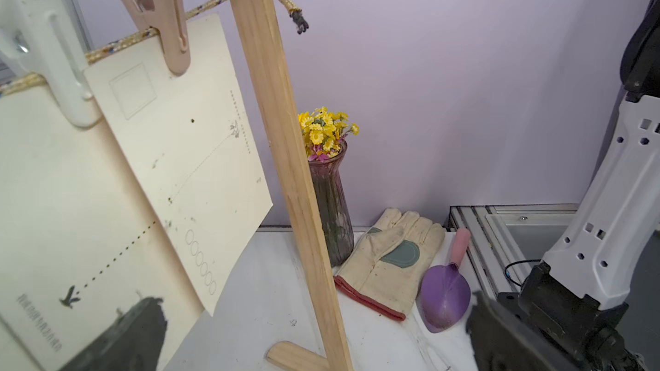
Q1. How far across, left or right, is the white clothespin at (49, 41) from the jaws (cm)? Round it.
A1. 10 centimeters left

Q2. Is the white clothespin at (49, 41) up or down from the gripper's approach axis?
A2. up

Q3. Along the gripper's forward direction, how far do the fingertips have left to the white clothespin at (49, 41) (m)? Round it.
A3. 0.06 meters

